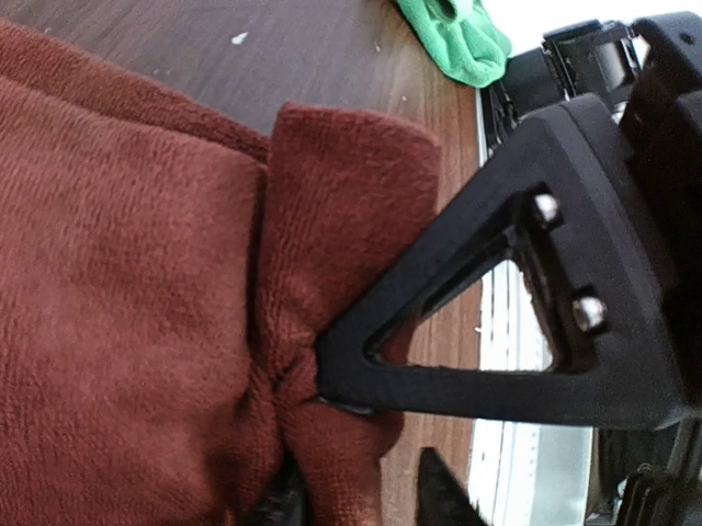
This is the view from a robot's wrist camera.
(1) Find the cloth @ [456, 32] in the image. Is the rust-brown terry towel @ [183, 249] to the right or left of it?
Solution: Left.
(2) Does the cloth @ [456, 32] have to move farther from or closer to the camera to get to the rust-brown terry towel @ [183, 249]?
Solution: Closer.
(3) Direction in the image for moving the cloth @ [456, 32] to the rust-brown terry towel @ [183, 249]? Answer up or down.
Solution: Down.
